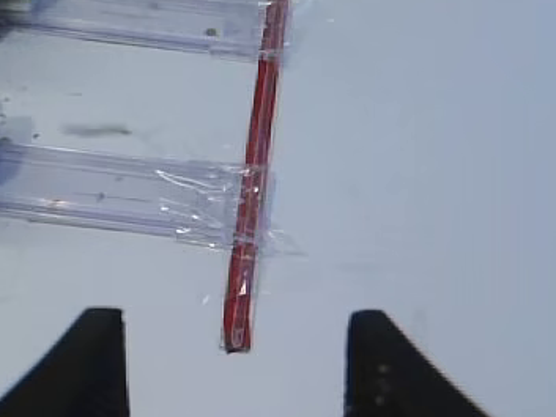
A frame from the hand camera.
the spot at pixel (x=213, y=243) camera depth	33 cm
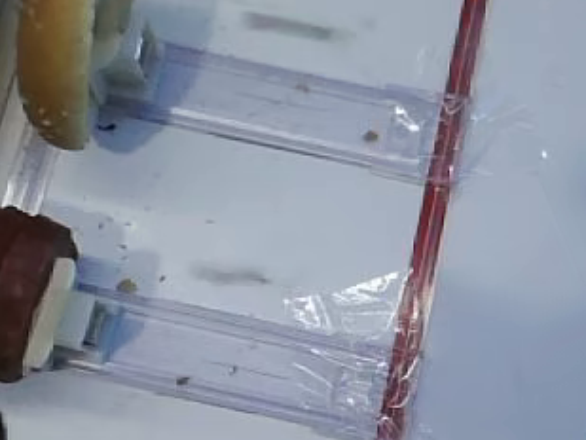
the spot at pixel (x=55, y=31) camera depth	30 cm
